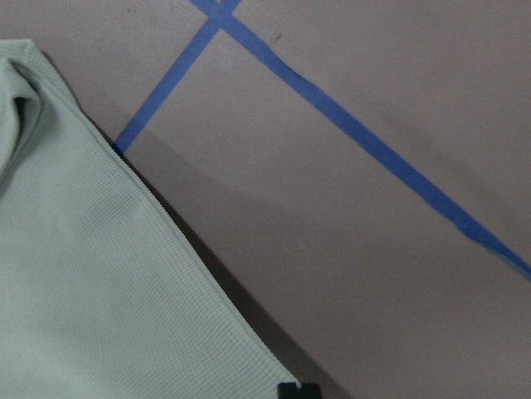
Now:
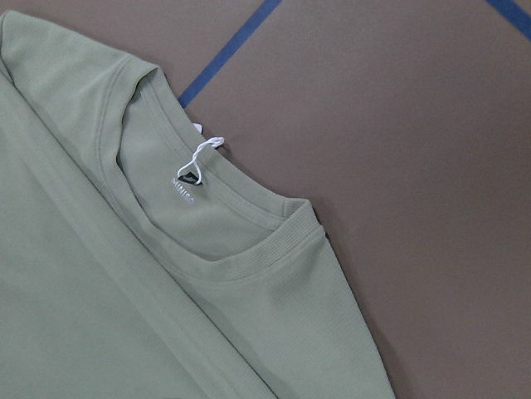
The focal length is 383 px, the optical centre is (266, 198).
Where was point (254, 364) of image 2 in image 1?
out of view
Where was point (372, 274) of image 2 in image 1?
out of view
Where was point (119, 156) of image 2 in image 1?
out of view
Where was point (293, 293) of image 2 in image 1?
out of view
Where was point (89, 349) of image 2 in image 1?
out of view
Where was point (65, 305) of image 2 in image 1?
out of view
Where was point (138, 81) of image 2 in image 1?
out of view
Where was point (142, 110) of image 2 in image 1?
out of view
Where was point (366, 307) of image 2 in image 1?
out of view
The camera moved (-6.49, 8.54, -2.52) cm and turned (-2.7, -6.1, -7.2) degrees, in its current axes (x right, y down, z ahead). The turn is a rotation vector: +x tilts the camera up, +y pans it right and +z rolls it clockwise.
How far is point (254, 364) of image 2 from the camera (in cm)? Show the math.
Match in image 1: out of view, so can't triangulate
Depth by eye ≈ 28.4 cm
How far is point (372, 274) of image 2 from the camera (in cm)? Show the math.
Match in image 1: out of view, so can't triangulate
Depth by eye ≈ 25.9 cm
